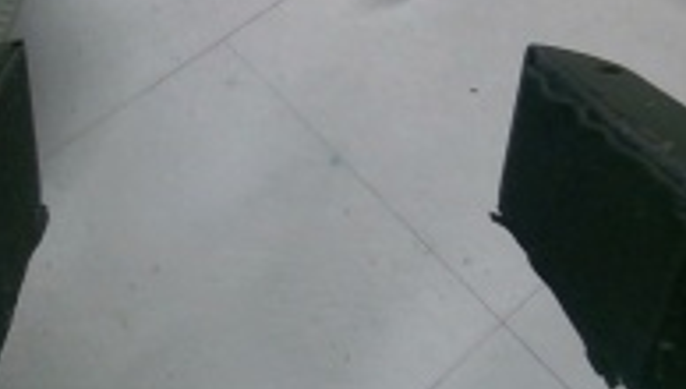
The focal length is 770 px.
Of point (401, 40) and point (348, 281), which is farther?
point (401, 40)

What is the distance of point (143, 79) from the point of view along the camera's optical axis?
0.183 m

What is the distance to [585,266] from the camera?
0.322 feet

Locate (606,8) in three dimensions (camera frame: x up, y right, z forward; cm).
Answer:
(4.9, 6.7, 21.0)

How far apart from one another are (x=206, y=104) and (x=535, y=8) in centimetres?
9.0

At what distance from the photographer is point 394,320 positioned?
0.550 ft

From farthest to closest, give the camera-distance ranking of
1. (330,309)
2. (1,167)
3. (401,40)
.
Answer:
(401,40), (330,309), (1,167)

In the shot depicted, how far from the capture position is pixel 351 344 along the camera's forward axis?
16.4cm

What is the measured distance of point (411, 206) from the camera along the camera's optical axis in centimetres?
17.9

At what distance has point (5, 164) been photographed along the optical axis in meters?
0.090

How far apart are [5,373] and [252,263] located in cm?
5.7

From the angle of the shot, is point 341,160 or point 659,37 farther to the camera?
point 659,37

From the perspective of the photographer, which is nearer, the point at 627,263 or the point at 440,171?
the point at 627,263

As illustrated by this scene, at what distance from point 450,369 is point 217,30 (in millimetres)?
98

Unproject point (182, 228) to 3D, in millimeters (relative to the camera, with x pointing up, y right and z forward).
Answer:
(-7, -36, 169)

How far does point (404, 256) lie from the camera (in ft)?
0.571

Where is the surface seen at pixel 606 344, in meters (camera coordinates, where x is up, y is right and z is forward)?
(-0.017, 0.030, 0.096)

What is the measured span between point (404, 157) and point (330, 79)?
2.7cm

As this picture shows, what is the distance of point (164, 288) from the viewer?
163 mm

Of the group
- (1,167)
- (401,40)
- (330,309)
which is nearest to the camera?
(1,167)

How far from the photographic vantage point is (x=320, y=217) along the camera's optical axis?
17.5 cm

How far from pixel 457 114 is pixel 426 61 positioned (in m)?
0.016
